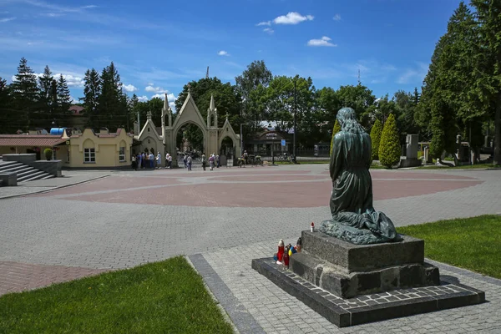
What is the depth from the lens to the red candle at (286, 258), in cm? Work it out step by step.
Edges: (286, 246), (286, 268)
Physical span across the view ≈ 35.4 cm
Apparent span = 268 − 246 = 22 px
Focal length ≈ 400 px
Depth = focal length × physical span ÷ apparent span = 400 × 35.4 ÷ 22 = 643.6 cm
